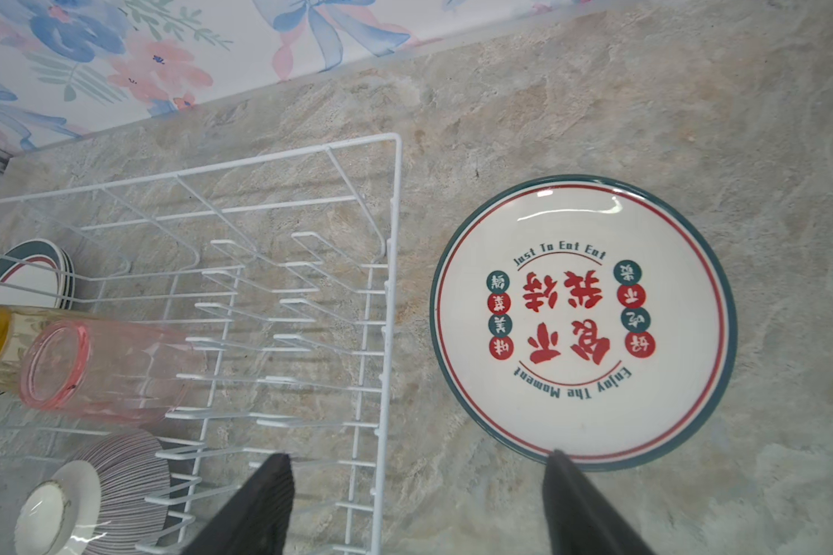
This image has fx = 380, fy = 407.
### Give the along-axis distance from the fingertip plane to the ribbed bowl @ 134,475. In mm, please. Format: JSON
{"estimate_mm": 138}

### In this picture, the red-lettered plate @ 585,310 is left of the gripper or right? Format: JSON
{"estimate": "right"}

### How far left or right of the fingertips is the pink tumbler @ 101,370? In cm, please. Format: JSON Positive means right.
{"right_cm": -23.9}

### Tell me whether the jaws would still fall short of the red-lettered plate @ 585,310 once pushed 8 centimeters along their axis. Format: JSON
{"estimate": true}

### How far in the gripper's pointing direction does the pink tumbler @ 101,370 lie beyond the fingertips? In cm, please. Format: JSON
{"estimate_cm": 16.2}

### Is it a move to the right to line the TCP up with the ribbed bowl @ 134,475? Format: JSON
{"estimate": false}

